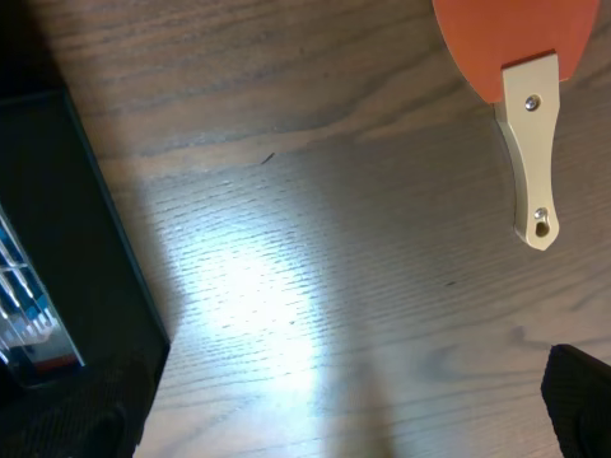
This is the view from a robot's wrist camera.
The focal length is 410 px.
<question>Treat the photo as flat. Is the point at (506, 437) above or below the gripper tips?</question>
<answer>below</answer>
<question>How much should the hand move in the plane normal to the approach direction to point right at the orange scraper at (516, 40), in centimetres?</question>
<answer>right 9.5 centimetres, up 7.1 centimetres</answer>
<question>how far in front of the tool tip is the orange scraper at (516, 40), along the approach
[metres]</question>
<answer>0.182 metres</answer>
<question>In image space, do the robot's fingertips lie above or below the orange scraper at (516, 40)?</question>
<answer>below</answer>
